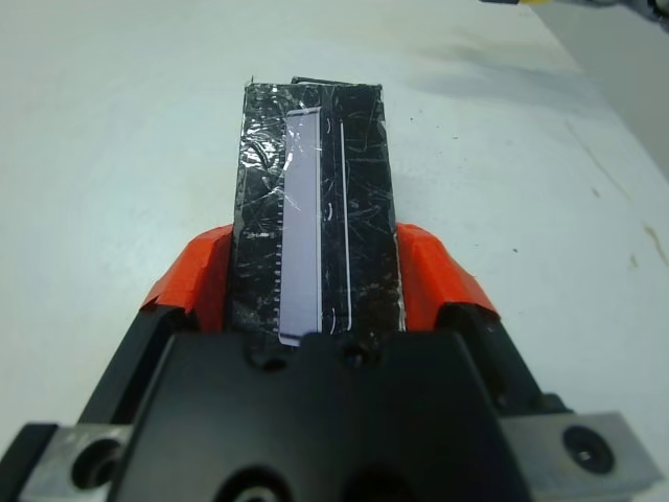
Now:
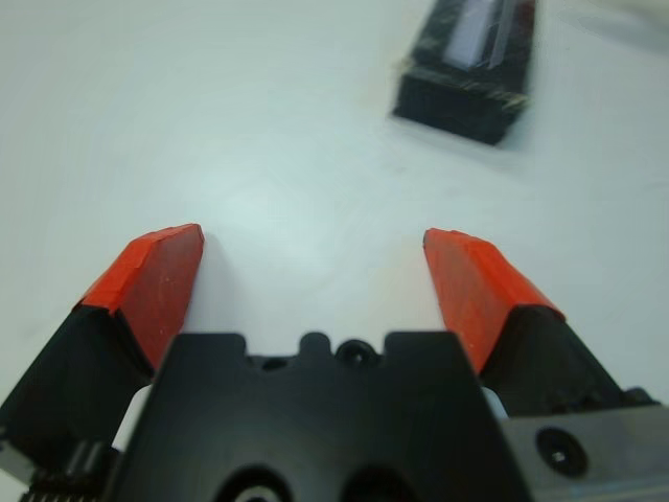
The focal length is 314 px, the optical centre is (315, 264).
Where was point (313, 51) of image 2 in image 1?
[163, 164]
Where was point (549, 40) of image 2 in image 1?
[397, 99]
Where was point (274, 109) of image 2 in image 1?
[124, 249]
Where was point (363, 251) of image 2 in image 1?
hidden
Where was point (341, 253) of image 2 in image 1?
hidden
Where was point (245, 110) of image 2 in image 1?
[87, 260]
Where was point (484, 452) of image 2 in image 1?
on the gripper
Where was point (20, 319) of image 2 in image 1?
out of view
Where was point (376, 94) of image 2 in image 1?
hidden
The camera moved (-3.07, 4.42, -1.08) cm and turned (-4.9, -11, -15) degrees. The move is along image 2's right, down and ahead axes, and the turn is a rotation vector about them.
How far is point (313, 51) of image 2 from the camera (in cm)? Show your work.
Match in image 1: (163, 164)
Lens distortion: small
With the camera's turn undone = (163, 164) rotated by (4.9, 11, 15) degrees = (260, 113)
Disparity in y = 113 - 51 = 62 px
Pixels from centre = 113 - 264 = -151 px
Depth = (focal length × move down - pixels from centre × move ahead) / disparity = (314 × 4.42 - (-151) × (-1.08)) / 62 = (1387.88 - 163.08) / 62 = 1224.8 / 62 = 19.8 cm
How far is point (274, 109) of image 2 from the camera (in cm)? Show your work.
Match in image 1: (124, 249)
Lens distortion: small
With the camera's turn undone = (124, 249) rotated by (4.9, 11, 15) degrees = (209, 187)
Disparity in y = 187 - 109 = 78 px
Pixels from centre = 187 - 264 = -77 px
Depth = (focal length × move down - pixels from centre × move ahead) / disparity = (314 × 4.42 - (-77) × (-1.08)) / 78 = (1387.88 - 83.16) / 78 = 1304.72 / 78 = 16.7 cm
